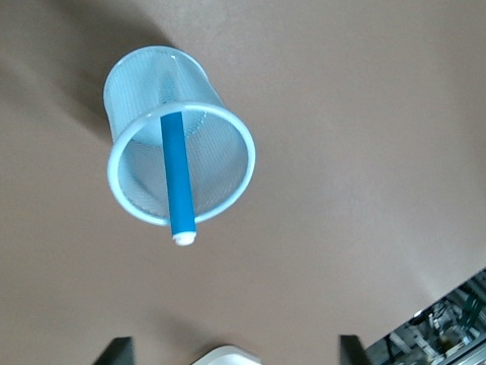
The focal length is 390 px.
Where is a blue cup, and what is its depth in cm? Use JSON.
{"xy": [142, 86], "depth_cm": 24.2}
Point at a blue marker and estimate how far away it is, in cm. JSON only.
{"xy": [175, 178], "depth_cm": 24.9}
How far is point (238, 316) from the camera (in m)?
0.52
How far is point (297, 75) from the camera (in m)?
0.33
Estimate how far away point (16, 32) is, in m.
0.24
